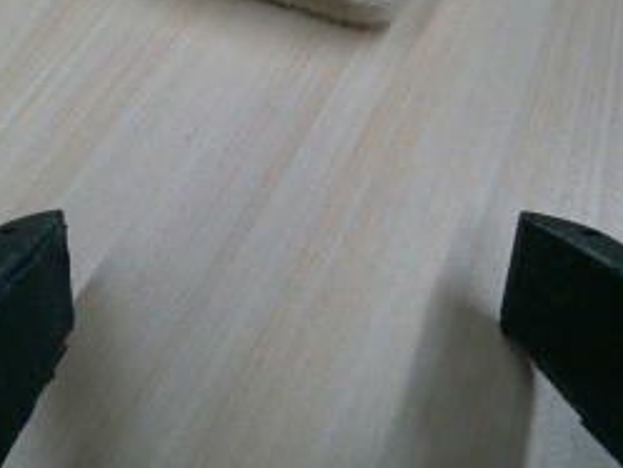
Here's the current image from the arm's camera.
[request] Is the spot at (546, 8) further away from the camera than the spot at (58, 424)?
[reply] yep
[request] Checking: how far is the spot at (604, 386) from my camera right now? I need it in inches.
[reply] roughly 2.9 inches
[request] If I'm looking through this camera, how far away is the spot at (68, 371)? I need it in inches.
[reply] roughly 3.7 inches
[request] What's the length of the vector from the spot at (101, 171) to the spot at (404, 404)? I need it in inches.
[reply] roughly 3.0 inches
[request] How far into the scene is the spot at (404, 404), counting from the camera? I need it in inches.
[reply] roughly 3.9 inches
